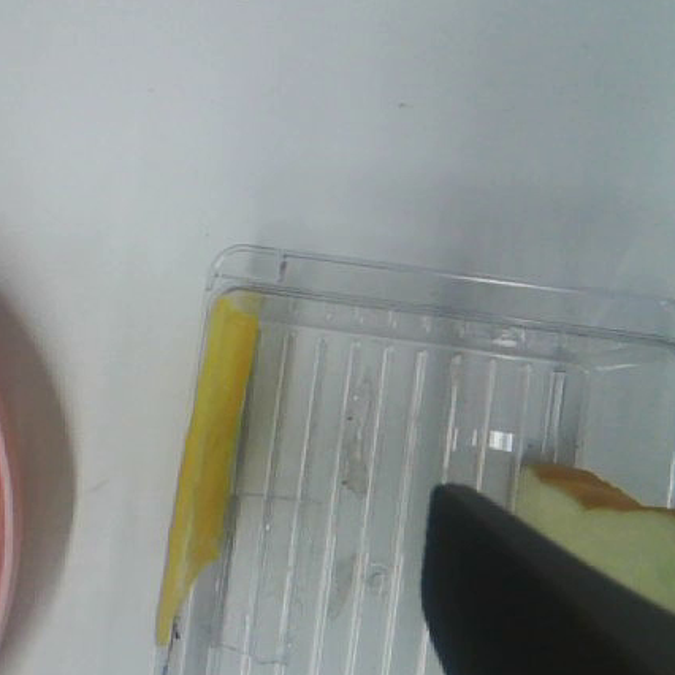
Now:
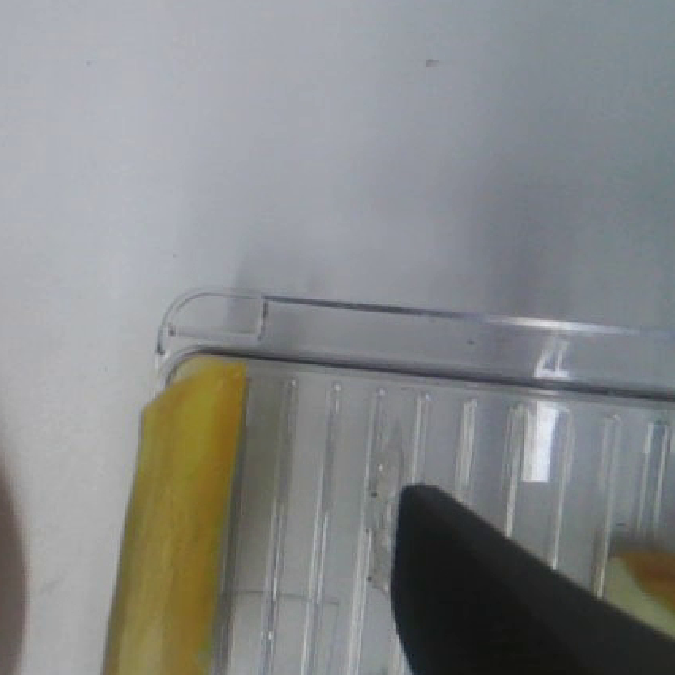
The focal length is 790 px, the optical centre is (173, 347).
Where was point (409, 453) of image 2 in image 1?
[377, 387]
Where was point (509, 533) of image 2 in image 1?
[449, 450]
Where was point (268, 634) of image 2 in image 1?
[265, 527]
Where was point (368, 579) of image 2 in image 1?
[343, 483]
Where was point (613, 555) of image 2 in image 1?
[525, 464]
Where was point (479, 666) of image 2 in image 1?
on the gripper
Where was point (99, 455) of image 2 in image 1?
[139, 386]
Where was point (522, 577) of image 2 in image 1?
on the gripper
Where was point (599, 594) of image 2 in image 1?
[515, 498]
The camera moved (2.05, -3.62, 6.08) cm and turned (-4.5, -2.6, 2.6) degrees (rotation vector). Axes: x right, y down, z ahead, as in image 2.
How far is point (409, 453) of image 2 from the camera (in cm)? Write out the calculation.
Same point in image 1: (377, 387)
Lens distortion: small
Corrected for the turn = (377, 387) rotated by (4.5, 2.6, -2.6) degrees = (416, 315)
Disparity in y = 315 - 453 = -138 px
Pixels from centre = 315 - 347 = -32 px
Depth = (focal length · move down - pixels from centre · move ahead) / disparity = (790 · (-3.62) - (-32) · 6.08) / (-138) = (-2859.8 - (-194.56)) / (-138) = -2665.24 / (-138) = 19.3 cm
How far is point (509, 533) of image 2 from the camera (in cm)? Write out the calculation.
Same point in image 1: (449, 450)
Lens distortion: small
Corrected for the turn = (449, 450) rotated by (4.5, 2.6, -2.6) degrees = (491, 375)
Disparity in y = 375 - 533 = -158 px
Pixels from centre = 375 - 347 = 28 px
Depth = (focal length · move down - pixels from centre · move ahead) / disparity = (790 · (-3.62) - 28 · 6.08) / (-158) = (-2859.8 - 170.24) / (-158) = -3030.04 / (-158) = 19.2 cm
